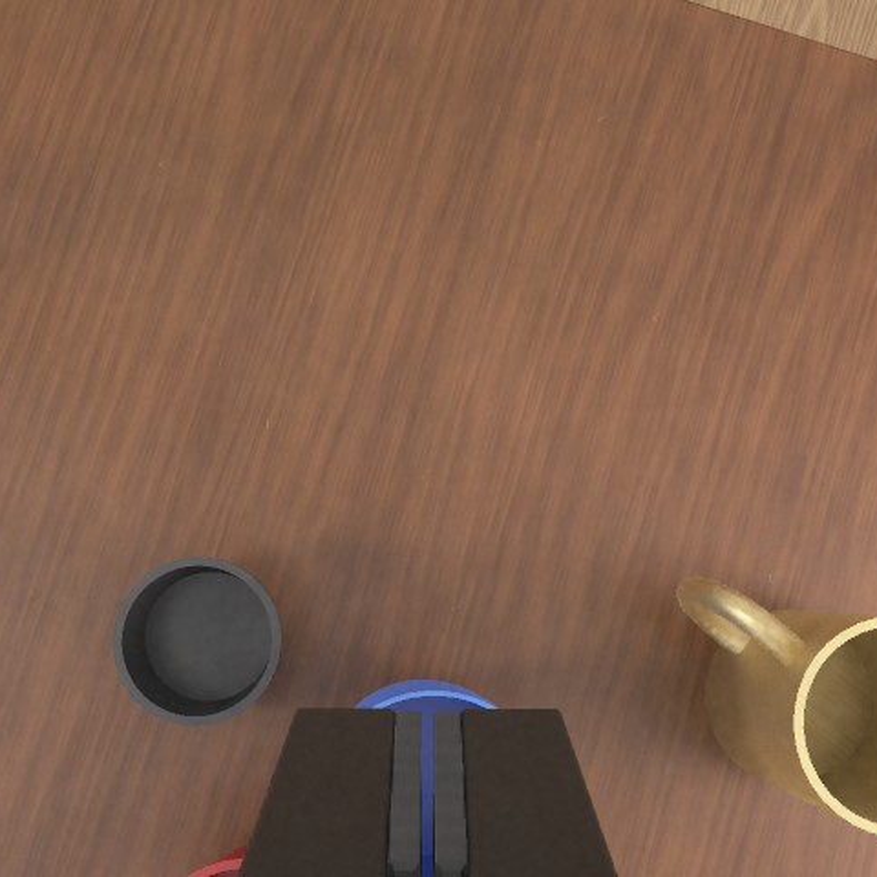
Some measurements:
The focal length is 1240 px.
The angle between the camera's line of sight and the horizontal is 82°.
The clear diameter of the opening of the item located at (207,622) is 0.052 meters.
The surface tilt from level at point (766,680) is 90°.
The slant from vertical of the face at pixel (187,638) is 90°.
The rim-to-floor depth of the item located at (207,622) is 0.035 meters.
